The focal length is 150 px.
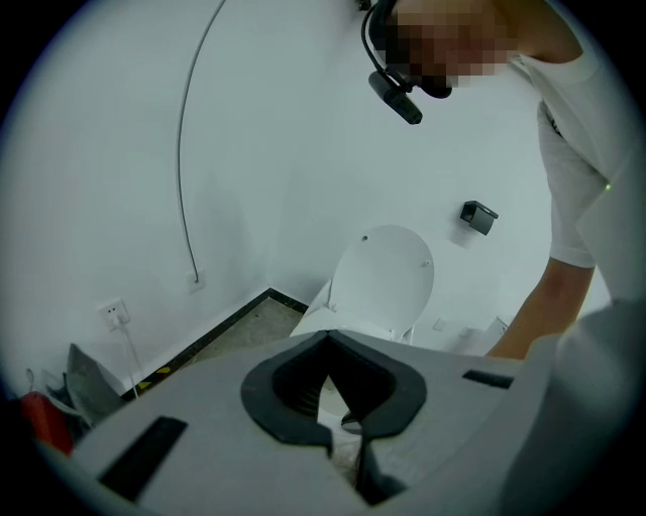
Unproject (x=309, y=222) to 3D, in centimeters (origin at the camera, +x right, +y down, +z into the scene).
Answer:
(-9.6, -21.9, 95.8)

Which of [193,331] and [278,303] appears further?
[278,303]

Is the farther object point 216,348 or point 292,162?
point 292,162

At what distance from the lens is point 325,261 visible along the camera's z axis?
0.99 m

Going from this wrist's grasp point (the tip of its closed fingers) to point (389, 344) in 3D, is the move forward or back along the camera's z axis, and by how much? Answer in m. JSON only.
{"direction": "back", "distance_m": 0.026}

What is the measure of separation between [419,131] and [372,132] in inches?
10.55

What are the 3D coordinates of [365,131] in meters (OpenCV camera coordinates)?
(0.239, -0.721, 0.716)

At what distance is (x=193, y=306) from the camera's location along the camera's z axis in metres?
0.54

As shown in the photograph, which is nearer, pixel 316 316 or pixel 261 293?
pixel 316 316

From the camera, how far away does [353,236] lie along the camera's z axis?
0.90 metres

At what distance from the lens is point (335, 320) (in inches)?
21.24

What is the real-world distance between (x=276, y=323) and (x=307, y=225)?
27.91 inches

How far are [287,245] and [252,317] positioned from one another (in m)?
0.56

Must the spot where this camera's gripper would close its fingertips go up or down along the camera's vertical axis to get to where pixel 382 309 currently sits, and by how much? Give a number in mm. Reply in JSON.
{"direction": "down", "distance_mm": 160}

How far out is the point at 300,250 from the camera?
102.8cm

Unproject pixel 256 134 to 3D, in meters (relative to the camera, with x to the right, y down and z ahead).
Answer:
(-0.300, -0.543, 0.536)

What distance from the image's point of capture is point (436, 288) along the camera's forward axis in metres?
0.82

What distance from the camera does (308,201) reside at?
92.4cm

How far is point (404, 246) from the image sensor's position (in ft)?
1.78

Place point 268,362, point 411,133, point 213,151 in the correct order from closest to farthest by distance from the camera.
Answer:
point 268,362 → point 213,151 → point 411,133

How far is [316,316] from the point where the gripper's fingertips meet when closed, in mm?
460

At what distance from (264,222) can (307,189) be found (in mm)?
330

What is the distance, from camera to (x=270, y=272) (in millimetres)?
1130

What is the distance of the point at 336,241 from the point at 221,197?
658 millimetres

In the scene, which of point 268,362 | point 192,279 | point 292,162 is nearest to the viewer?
point 268,362

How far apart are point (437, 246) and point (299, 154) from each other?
101.5cm

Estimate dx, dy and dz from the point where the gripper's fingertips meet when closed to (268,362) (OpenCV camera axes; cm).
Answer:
(-3.6, 0.0, -4.5)
